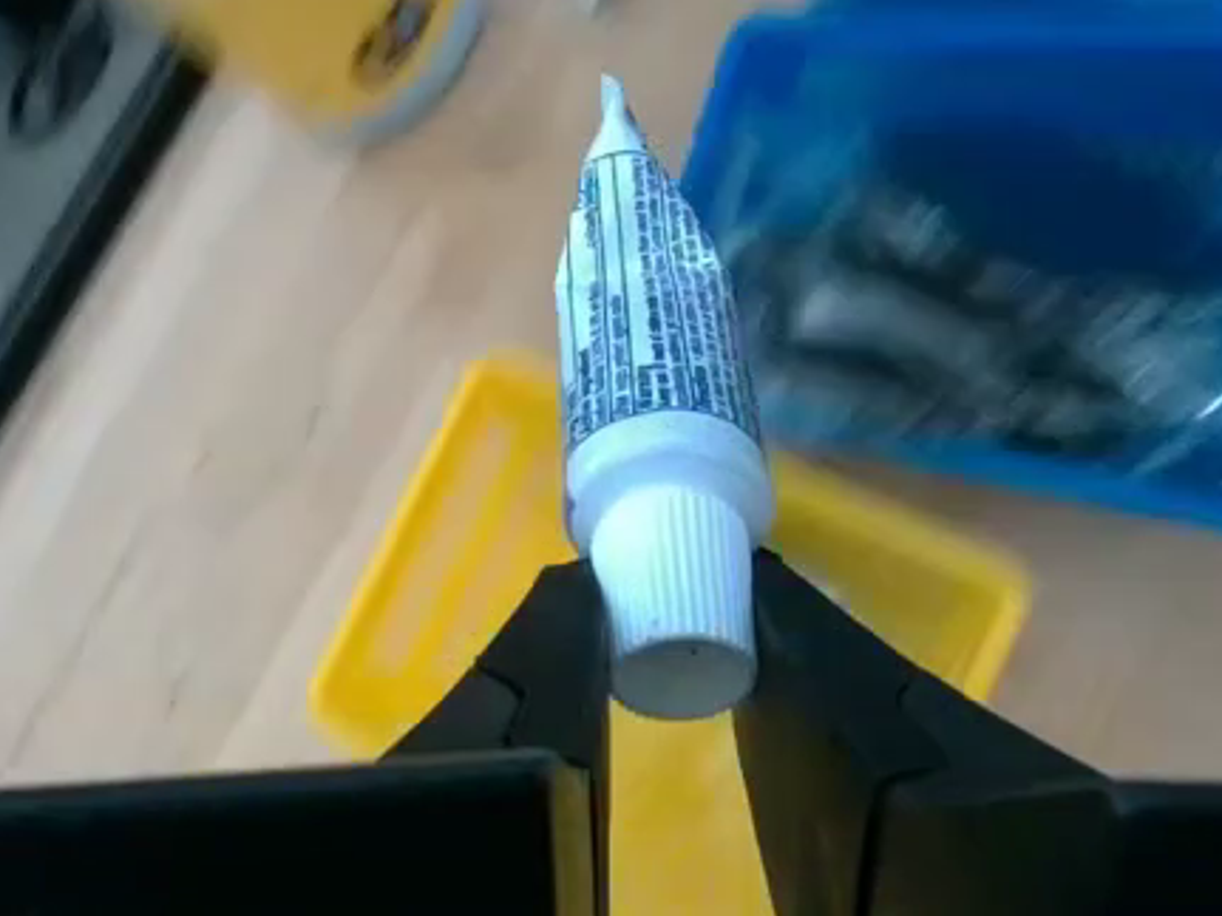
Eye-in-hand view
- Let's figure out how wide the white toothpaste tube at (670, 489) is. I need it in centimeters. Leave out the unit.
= 2.2
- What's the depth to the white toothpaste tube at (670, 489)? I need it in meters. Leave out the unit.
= 0.096
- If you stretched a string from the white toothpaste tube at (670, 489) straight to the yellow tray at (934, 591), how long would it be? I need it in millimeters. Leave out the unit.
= 135
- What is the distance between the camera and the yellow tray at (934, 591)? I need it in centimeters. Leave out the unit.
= 20.7
